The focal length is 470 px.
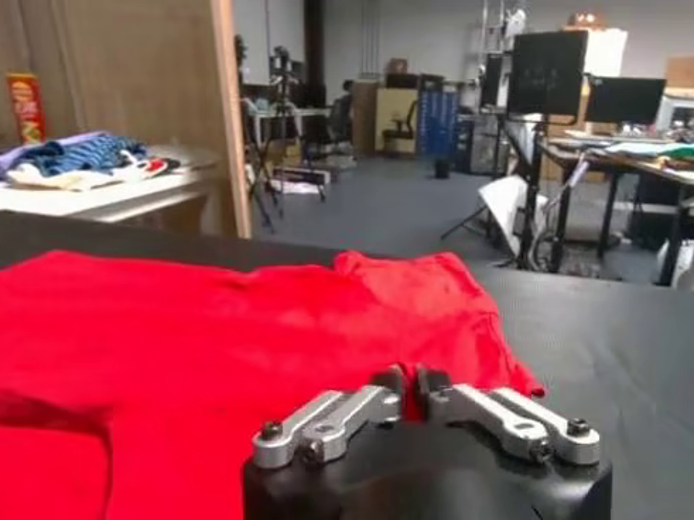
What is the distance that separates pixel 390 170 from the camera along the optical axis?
6.200m

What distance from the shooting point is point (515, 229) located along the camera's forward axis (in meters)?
3.024

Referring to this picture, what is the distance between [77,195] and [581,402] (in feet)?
2.961

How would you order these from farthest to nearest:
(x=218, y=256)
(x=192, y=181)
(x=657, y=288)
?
(x=192, y=181)
(x=218, y=256)
(x=657, y=288)

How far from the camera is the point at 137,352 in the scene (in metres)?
0.343

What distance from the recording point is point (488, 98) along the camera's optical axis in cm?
281.8

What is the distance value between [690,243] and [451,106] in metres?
5.175

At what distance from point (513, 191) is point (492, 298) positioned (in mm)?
2983

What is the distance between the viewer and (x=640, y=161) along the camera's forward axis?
4.852 ft

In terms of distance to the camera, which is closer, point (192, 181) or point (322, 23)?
point (192, 181)

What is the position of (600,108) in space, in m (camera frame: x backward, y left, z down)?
(-3.401, -1.937, -1.163)

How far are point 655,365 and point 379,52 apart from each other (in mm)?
7747

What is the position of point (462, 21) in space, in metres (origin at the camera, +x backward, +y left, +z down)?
(-6.935, -1.763, -3.602)

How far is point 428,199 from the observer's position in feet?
15.113

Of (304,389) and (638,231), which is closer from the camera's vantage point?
(304,389)

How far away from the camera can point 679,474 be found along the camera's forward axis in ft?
0.761

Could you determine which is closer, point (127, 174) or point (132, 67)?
point (127, 174)

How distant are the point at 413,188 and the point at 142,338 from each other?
16.118 ft

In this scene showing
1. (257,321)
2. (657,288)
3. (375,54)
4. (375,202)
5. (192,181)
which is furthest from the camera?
(375,54)

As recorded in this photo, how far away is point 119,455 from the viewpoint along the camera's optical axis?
10.35 inches

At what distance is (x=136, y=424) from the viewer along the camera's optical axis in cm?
28.1

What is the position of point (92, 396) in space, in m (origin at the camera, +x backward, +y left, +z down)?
(-0.293, 0.153, 0.083)

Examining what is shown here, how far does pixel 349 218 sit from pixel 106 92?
2547 millimetres
